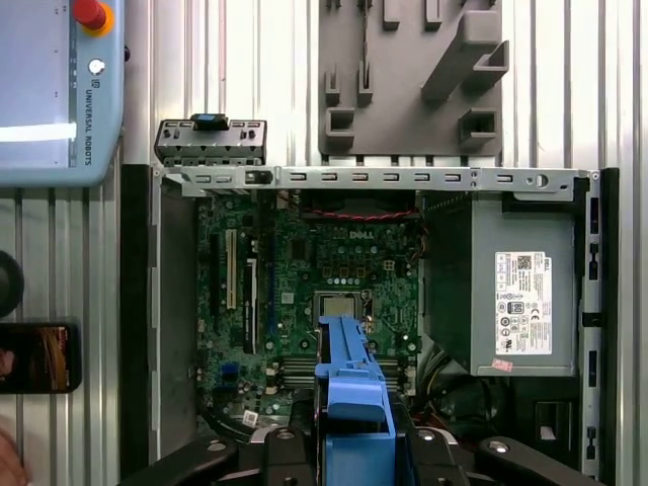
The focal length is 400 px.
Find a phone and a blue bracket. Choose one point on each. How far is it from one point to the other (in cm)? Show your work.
Phone: pixel (38, 353), depth ≈ 44.6 cm
Blue bracket: pixel (360, 458), depth ≈ 11.1 cm
Difference across the image ≈ 33.7 cm
Depth difference = 44.6 − 11.1 = 33.5 cm
Total distance = √(difference across the image² + depth difference²) = √(33.7² + 33.5²) = 47.5 cm
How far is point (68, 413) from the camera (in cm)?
46.0
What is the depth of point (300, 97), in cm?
45.7
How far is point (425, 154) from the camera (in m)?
0.451
